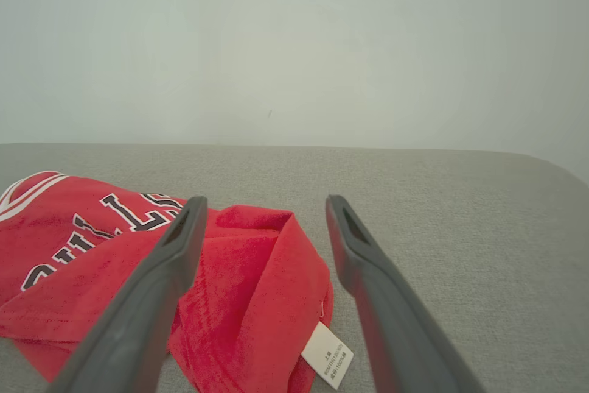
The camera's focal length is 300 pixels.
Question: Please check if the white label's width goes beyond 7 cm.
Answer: No

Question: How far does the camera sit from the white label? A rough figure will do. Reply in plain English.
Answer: The camera is separated from the white label by 19 cm.

